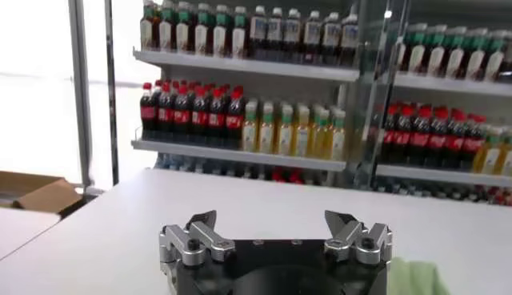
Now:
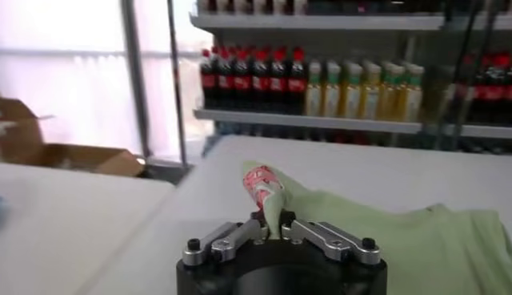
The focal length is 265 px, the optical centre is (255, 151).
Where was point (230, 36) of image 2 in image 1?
[177, 72]
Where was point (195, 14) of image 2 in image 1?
[138, 49]
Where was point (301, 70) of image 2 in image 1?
[237, 107]
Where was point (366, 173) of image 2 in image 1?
[264, 208]
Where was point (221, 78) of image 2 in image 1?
[161, 110]
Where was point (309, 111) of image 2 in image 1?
[245, 147]
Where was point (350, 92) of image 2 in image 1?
[283, 131]
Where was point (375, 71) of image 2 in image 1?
[304, 113]
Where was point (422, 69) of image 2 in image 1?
[344, 113]
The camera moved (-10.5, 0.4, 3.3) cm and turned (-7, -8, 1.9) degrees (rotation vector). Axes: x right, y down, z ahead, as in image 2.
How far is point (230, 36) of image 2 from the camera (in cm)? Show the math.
Match in image 1: (177, 72)
Lens distortion: small
Corrected for the turn = (177, 72) rotated by (7, 8, -1.9) degrees = (210, 41)
Disparity in x = 210 − 230 = -20 px
Pixels from centre = 210 − 255 = -45 px
Depth = (focal length × move right − pixels from centre × move ahead) ÷ disparity = (265 × (-10.5) − (-45) × 3.3) ÷ (-20) = (-2782.5 − (-148.5)) ÷ (-20) = -2634 ÷ (-20) = 131.7 cm
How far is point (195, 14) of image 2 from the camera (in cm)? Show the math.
Match in image 1: (138, 49)
Lens distortion: small
Corrected for the turn = (138, 49) rotated by (7, 8, -1.9) degrees = (171, 20)
Disparity in x = 171 − 195 = -24 px
Pixels from centre = 171 − 255 = -84 px
Depth = (focal length × move right − pixels from centre × move ahead) ÷ disparity = (265 × (-10.5) − (-84) × 3.3) ÷ (-24) = (-2782.5 − (-277.2)) ÷ (-24) = -2505.3 ÷ (-24) = 104.4 cm
